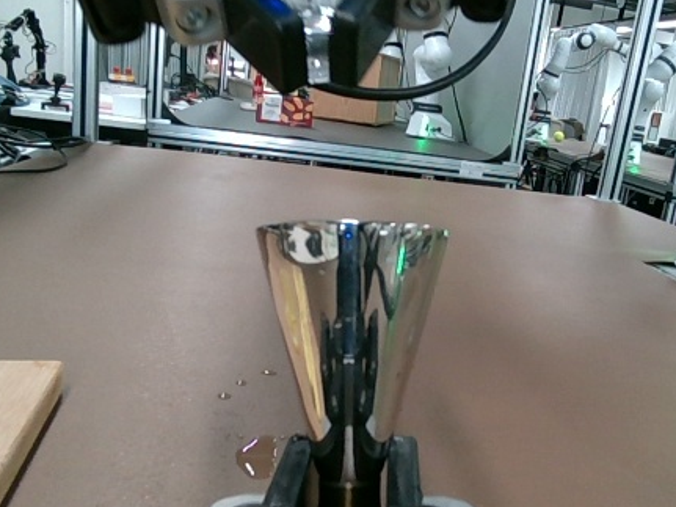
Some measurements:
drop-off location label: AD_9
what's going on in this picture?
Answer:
a robot gripper is holding a shiny metal cone-shaped cup over a brown table with a few drops of liquid on it, with white robot arms and metal frames in the background.
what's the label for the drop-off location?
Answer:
the drop-off location label is AD_9.
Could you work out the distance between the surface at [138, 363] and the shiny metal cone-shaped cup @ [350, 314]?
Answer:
Approx. 30.4 cm
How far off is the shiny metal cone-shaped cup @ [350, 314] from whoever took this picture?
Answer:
Approx. 12.7 cm
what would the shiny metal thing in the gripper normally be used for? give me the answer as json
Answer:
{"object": "shiny metal cone-shaped cup", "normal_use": "holding or measuring liquids, like a jigger for drinks"}
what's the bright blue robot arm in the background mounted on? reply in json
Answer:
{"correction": "the robot arms in the background aren't bright blue, the most visible ones are white", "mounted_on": "a tabletop"}
